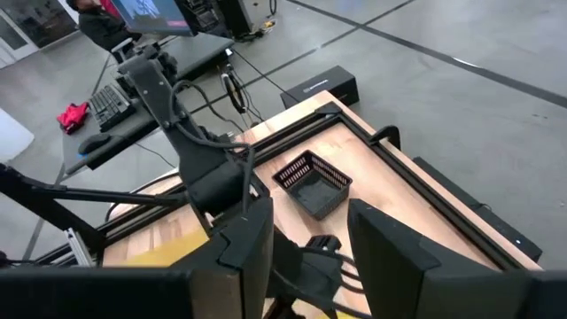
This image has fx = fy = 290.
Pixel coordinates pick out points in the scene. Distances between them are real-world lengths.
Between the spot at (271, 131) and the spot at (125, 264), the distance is 52 cm.
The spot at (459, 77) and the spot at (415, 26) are 100 cm apart.
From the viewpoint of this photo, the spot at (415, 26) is 279 cm away.
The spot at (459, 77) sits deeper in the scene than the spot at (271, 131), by 121 cm.
